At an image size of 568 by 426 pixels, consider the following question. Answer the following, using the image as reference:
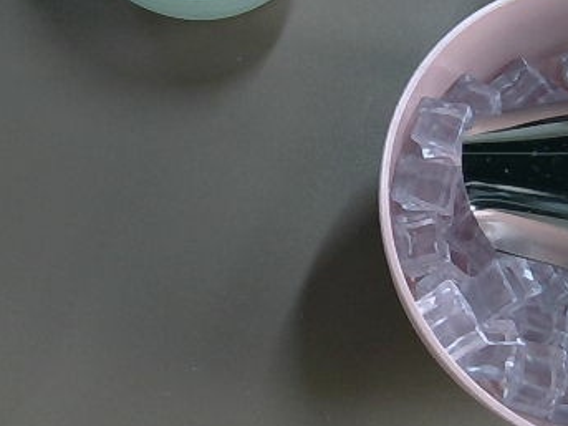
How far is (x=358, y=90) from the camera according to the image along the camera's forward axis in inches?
16.03

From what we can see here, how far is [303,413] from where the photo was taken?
357 mm

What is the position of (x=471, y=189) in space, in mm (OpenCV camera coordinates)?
(77, -10, 313)

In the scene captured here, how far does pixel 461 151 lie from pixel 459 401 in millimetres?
125

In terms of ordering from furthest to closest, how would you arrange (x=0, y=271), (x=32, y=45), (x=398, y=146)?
(x=32, y=45) → (x=0, y=271) → (x=398, y=146)

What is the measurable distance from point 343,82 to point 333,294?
115mm

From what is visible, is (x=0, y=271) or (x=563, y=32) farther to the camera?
(x=0, y=271)

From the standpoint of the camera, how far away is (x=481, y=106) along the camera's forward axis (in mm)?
337

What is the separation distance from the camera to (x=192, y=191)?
0.389m

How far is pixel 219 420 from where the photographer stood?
1.168 ft

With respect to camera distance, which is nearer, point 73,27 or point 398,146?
point 398,146

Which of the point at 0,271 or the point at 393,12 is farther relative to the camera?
the point at 393,12

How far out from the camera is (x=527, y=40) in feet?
1.122

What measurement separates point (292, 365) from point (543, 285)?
4.88 inches

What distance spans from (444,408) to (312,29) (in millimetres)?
210

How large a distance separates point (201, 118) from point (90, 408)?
0.500ft

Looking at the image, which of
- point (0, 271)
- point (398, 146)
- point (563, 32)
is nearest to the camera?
point (398, 146)

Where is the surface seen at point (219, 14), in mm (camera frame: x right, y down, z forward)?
(-31, -97, 383)

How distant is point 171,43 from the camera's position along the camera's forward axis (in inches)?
16.24

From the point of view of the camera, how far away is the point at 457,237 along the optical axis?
1.056 feet

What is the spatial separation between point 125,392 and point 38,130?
138 mm

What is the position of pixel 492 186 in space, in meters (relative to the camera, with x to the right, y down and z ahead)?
(0.085, -0.011, 0.309)

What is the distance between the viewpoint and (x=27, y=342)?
1.198 ft
